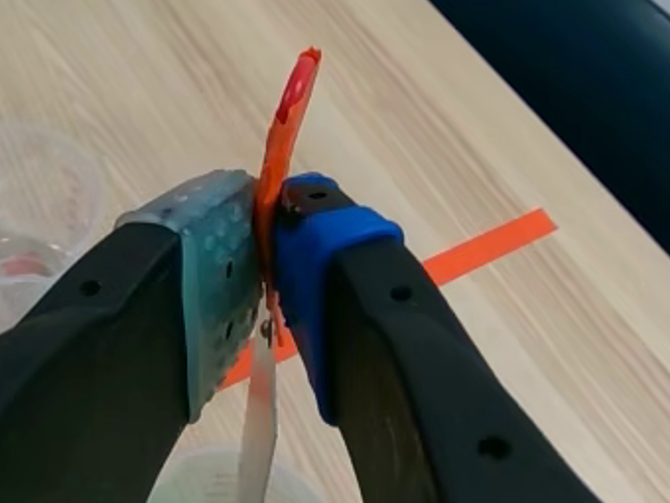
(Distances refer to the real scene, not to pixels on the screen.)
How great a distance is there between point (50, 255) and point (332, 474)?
7.69 inches

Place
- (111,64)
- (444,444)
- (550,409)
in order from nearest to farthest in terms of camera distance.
(444,444) < (550,409) < (111,64)

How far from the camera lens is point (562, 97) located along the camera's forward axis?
0.608 m

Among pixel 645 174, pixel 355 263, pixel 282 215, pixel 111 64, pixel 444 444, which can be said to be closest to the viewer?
pixel 444 444

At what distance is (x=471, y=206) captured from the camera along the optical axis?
526mm

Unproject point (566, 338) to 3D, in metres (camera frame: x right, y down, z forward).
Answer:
(0.143, 0.053, 0.481)

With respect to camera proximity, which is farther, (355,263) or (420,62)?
(420,62)

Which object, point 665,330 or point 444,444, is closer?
point 444,444

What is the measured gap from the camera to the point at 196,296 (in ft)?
0.360

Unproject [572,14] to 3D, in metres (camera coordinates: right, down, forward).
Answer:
(0.190, -0.189, 0.602)

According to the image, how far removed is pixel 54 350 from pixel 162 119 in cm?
45.2

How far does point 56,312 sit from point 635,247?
1.676ft

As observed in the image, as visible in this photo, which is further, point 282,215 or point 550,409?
point 550,409

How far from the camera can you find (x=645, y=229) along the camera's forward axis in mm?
573

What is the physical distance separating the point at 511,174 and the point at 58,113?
0.312 metres

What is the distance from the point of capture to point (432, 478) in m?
0.065

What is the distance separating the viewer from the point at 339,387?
0.344 feet

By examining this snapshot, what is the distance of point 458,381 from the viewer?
75 millimetres

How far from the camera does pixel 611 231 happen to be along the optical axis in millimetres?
540

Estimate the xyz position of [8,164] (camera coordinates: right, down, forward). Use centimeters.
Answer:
(-16.6, -4.4, 39.0)

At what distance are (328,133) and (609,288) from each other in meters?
0.216

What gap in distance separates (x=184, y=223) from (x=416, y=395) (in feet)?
0.152

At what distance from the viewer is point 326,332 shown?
0.363 feet
